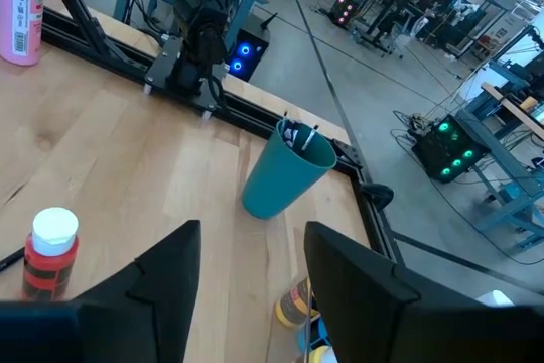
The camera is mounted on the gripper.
Input: Which is horizontally closer to the right edge of the image, the teal cup or the white cap at (56, 220)?
Output: The teal cup.
Input: If the red bottle at (51, 240) were picked up and set down right beside the teal cup, would it have moved mostly toward the camera or away from the camera?
Output: Away from the camera.
Input: After mirroring the image horizontally, which of the two has the larger x coordinate, the red bottle at (51, 240) or the teal cup?
Output: The red bottle.
Input: In which direction, left or right, would the white cap at (56, 220) travel across the frame if it were brought toward the middle?
Output: Right.
Input: Scanning this photo from top to bottom, which do you reach first, the teal cup or the red bottle at (51, 240)?
Output: The teal cup.
Input: To set a cup down as far from the red bottle at (51, 240) as possible, which side of the image should it go on, right or left?
Output: Right.
